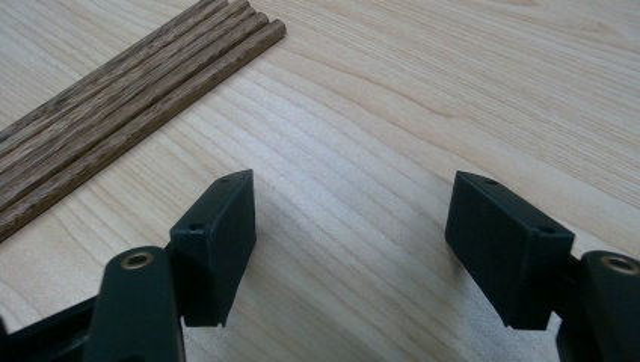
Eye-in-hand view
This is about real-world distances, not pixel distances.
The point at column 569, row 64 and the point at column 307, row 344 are six inches apart.
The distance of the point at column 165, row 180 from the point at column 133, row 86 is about two inches.
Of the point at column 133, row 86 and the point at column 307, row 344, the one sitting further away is the point at column 133, row 86.
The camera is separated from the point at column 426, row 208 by four inches.
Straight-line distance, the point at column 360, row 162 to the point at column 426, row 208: one inch.
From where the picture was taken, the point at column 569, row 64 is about six inches away.
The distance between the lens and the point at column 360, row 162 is five inches.
